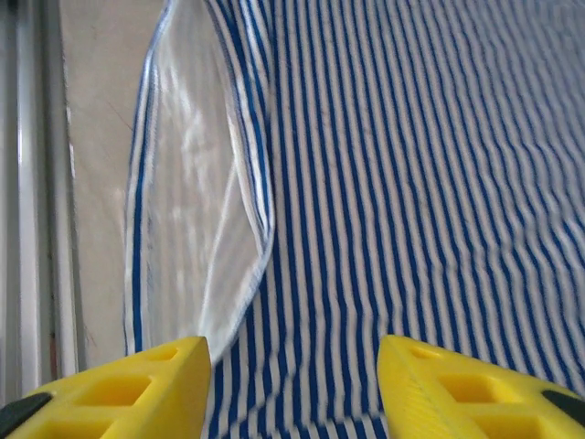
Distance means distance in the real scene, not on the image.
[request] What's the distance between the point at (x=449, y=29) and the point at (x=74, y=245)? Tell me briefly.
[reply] Looks like 31.7 centimeters.
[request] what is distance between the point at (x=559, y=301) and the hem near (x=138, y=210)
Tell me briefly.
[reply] Roughly 26.6 centimeters.
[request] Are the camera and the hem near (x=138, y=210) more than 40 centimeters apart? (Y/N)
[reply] N.
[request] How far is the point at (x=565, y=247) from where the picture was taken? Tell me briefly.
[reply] I'd estimate 22.6 centimeters.
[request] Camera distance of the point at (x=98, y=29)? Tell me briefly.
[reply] Around 27.8 centimeters.
